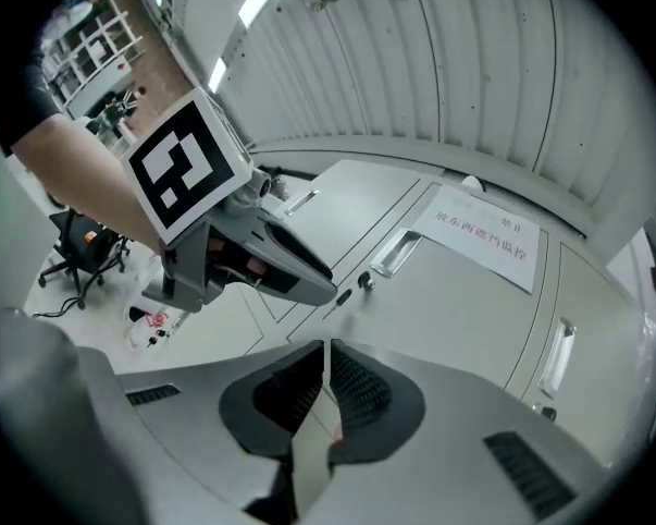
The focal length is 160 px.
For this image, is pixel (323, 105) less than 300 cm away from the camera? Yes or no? yes
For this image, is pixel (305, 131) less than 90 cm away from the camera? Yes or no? no
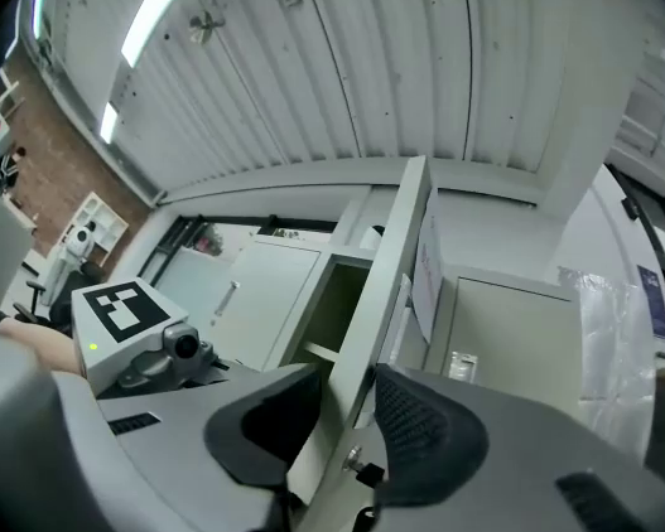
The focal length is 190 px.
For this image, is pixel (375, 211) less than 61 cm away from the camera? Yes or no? no
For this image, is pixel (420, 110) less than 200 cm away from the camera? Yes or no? yes
